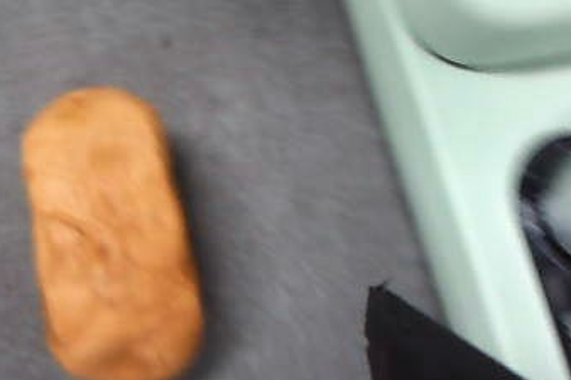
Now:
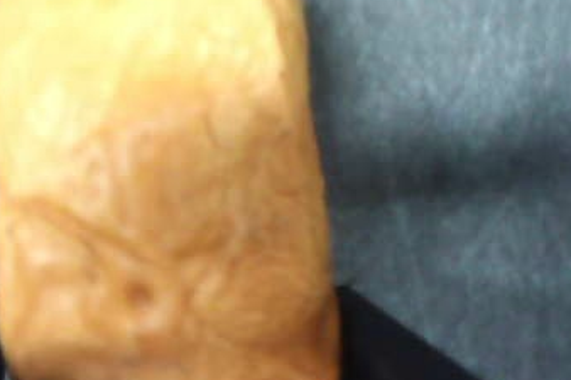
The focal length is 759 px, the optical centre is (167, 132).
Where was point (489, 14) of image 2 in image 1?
[269, 161]
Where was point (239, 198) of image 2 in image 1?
[141, 205]
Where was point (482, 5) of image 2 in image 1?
[266, 156]
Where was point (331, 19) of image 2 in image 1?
[191, 160]
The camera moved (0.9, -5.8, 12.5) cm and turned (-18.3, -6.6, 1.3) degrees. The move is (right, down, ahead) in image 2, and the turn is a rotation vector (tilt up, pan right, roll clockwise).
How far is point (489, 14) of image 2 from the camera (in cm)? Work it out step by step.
Match in image 1: (269, 161)
Lens distortion: small
Corrected for the turn = (269, 161) rotated by (18.3, 6.6, -1.3) degrees = (365, -93)
Disparity in x = 365 − 489 = -124 px
Pixels from centre = 365 − 167 = 198 px
Depth = (focal length × move right − pixels from centre × move ahead) / disparity = (759 × 0.9 − 198 × 12.5) / (-124) = (683.1 − 2475) / (-124) = -1791.9 / (-124) = 14.5 cm
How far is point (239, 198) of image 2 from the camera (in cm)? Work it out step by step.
Match in image 1: (141, 205)
Lens distortion: small
Corrected for the turn = (141, 205) rotated by (18.3, 6.6, -1.3) degrees = (229, -41)
Disparity in y = -41 − 198 = -239 px
Pixels from centre = -41 − 132 = -173 px
Depth = (focal length × move down − pixels from centre × move ahead) / disparity = (759 × (-5.8) − (-173) × 12.5) / (-239) = (-4402.2 − (-2162.5)) / (-239) = -2239.7 / (-239) = 9.4 cm
